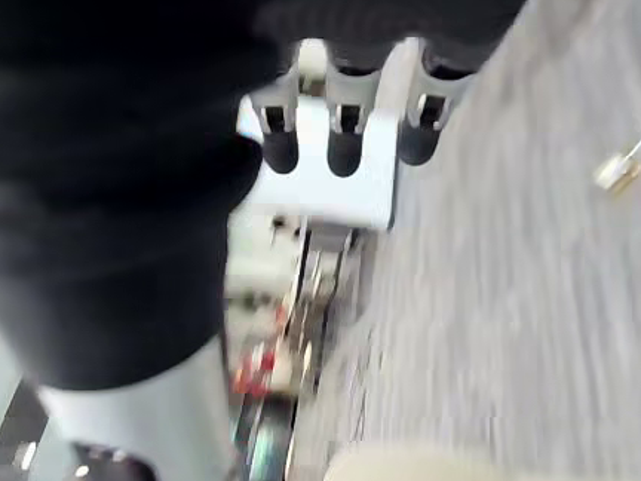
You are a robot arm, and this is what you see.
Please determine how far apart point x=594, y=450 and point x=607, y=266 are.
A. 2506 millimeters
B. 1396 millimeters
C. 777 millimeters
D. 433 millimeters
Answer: D.
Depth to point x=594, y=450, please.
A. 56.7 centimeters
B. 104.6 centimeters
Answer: B.
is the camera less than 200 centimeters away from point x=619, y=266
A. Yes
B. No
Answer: A.
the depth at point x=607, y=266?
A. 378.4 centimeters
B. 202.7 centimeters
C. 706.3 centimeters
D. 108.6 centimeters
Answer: D.
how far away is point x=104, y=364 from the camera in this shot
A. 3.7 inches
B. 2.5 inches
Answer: B.
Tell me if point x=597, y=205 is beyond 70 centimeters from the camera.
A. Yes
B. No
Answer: A.
